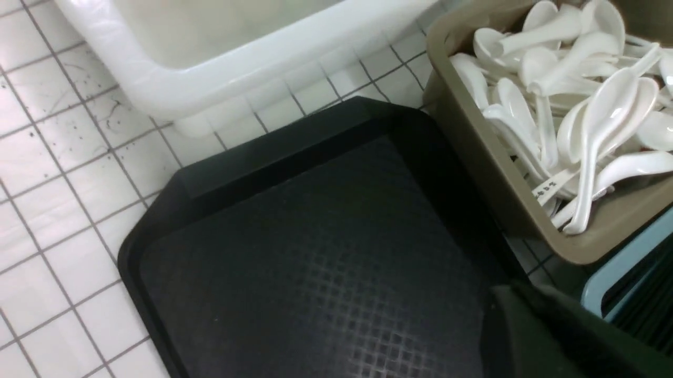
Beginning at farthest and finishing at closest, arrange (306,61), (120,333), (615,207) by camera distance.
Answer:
(615,207), (120,333), (306,61)

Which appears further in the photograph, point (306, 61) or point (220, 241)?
point (220, 241)

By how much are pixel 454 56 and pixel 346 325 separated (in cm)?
25.8

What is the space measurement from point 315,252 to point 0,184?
250mm

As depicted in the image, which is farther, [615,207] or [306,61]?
[615,207]

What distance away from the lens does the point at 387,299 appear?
0.417 m

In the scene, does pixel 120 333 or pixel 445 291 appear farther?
pixel 445 291

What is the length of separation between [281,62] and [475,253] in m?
0.264

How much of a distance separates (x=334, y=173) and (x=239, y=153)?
9.0 cm

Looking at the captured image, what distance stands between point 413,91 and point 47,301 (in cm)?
36.5

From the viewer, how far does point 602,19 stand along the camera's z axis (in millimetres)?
488

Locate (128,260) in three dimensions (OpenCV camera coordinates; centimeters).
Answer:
(-16.6, 4.8, 36.5)

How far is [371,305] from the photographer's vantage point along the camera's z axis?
412 mm

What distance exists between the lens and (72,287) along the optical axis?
36.0 cm

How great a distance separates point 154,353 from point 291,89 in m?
0.246

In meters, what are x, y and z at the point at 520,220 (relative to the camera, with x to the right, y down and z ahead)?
(0.152, 0.020, 0.417)

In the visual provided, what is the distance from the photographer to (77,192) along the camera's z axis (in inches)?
14.89

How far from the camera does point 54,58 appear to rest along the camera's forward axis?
15.79 inches

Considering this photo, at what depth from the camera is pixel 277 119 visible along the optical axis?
1.438 feet

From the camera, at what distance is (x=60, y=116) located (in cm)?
39.0

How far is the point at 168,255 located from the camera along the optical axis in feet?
1.248

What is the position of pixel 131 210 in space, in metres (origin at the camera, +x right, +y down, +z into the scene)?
(-0.173, 0.010, 0.385)

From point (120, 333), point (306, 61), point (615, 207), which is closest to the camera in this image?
point (306, 61)
